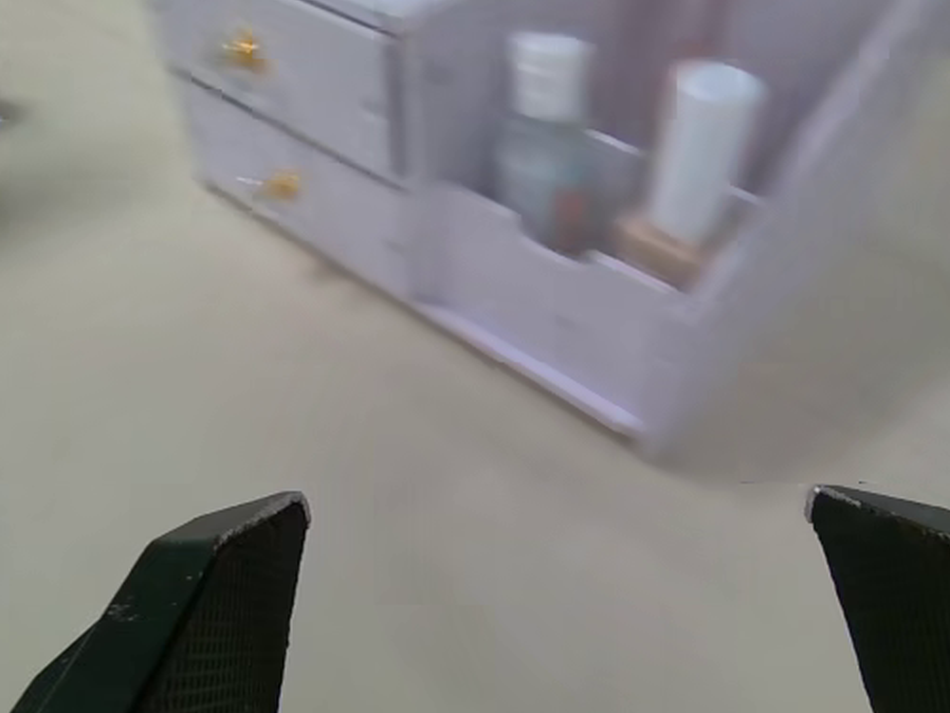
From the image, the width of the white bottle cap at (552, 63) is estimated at 23mm.
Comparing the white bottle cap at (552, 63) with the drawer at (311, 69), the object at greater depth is the drawer.
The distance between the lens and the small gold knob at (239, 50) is 283mm.
